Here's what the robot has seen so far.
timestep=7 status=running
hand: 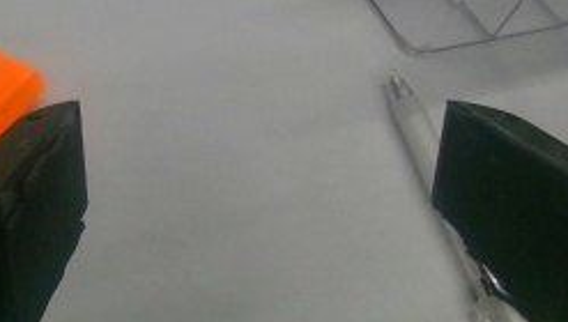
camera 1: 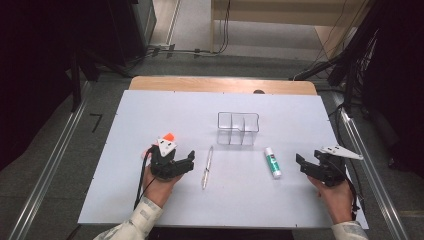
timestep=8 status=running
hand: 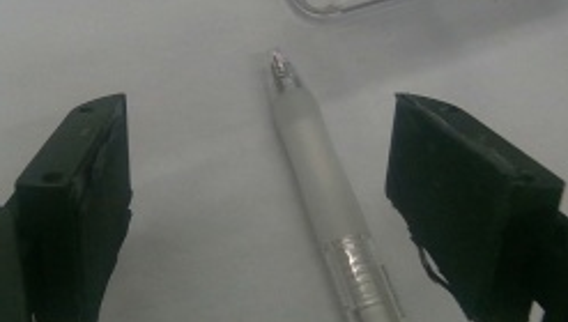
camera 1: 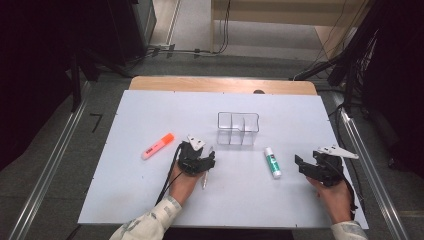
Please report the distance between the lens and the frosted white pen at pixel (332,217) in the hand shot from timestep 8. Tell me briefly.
12 centimetres.
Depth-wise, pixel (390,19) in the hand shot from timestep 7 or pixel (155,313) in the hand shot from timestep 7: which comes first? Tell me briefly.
Pixel (155,313) in the hand shot from timestep 7 is closer.
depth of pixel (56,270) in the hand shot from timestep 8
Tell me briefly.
About 7 centimetres.
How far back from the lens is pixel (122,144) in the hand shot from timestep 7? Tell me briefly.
17 centimetres, roughly.
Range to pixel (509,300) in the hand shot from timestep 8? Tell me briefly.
Somewhere near 8 centimetres.
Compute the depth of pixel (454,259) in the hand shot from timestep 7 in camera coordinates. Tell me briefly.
I'd estimate 17 centimetres.
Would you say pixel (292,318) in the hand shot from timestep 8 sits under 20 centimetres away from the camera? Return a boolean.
True
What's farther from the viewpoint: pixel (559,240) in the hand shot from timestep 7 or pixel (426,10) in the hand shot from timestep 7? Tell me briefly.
It's pixel (426,10) in the hand shot from timestep 7.
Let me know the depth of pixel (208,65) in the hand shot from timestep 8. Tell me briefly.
The depth is 14 centimetres.
